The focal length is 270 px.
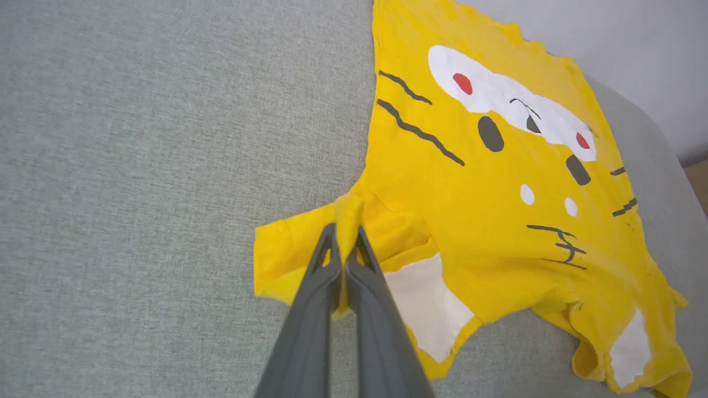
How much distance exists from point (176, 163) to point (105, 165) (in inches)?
1.32

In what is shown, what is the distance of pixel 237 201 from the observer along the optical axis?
0.155m

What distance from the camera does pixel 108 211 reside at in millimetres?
134

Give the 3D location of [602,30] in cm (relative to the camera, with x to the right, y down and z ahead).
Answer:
(50.9, -32.7, 52.5)

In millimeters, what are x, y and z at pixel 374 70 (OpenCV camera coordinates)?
(19, -99, 224)

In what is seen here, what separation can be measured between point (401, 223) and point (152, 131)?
15.1cm

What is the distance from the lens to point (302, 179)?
17.1 cm

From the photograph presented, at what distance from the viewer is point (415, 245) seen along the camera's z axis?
164 mm

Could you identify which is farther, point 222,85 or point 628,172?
point 628,172

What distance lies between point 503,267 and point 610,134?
283 millimetres

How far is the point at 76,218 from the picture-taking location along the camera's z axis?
0.424 ft

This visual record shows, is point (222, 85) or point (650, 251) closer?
point (222, 85)

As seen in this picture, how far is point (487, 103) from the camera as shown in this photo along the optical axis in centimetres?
25.4

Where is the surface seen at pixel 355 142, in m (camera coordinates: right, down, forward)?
(0.002, -0.034, 0.191)

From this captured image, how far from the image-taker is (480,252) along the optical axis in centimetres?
18.9

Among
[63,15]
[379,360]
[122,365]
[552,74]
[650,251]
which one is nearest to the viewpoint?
[379,360]

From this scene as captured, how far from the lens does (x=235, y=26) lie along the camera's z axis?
7.69 inches

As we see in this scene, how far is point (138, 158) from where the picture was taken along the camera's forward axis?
14.5 cm

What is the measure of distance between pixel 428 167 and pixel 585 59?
0.668m

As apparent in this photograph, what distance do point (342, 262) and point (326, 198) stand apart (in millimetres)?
94

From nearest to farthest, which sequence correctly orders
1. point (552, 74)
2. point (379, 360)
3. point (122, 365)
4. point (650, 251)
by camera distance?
1. point (379, 360)
2. point (122, 365)
3. point (650, 251)
4. point (552, 74)

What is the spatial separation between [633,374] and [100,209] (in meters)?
0.423

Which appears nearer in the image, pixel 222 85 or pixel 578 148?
pixel 222 85
